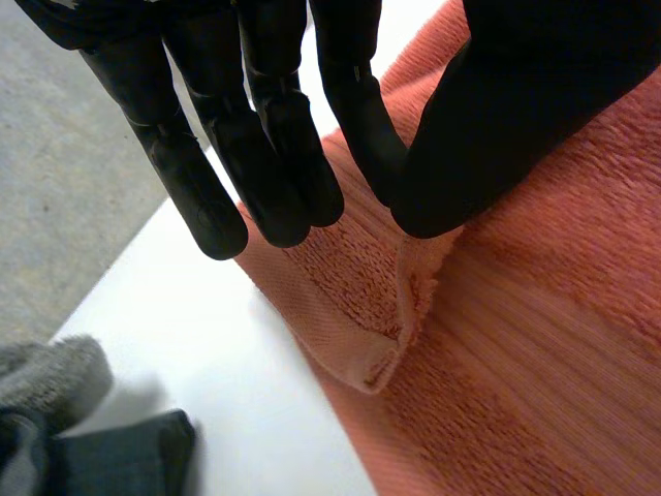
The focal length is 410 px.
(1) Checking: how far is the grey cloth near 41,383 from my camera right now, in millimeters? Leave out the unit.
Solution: 156
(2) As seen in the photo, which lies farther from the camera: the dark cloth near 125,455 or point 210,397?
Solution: point 210,397
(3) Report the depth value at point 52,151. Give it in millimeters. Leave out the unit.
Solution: 482
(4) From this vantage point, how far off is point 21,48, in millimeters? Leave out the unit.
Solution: 453
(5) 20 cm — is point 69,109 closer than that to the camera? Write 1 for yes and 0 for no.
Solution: 0
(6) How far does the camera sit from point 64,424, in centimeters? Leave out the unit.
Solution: 16.1
